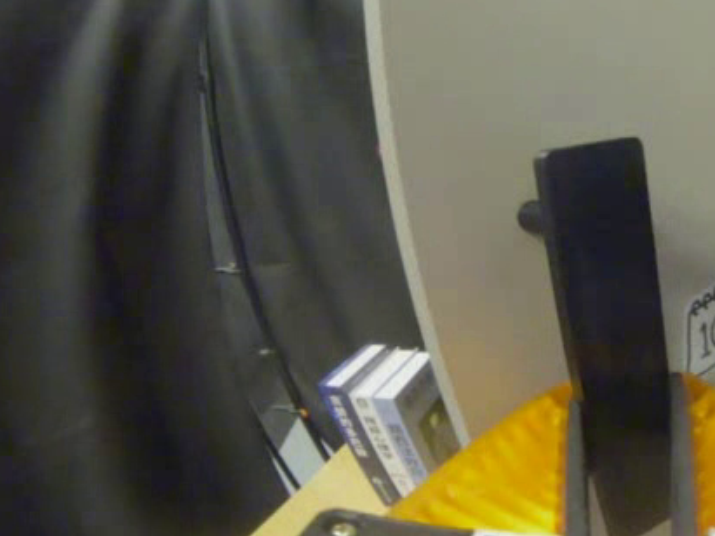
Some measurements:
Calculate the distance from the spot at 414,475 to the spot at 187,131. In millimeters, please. approximately 716 millimeters
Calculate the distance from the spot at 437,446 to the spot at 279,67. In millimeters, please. approximately 703 millimeters
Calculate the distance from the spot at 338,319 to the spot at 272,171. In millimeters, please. approximately 302 millimeters
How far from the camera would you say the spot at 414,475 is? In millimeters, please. approximately 735 millimeters
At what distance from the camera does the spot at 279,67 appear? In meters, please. approximately 0.915 meters
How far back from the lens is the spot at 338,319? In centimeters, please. approximately 100.7 centimeters
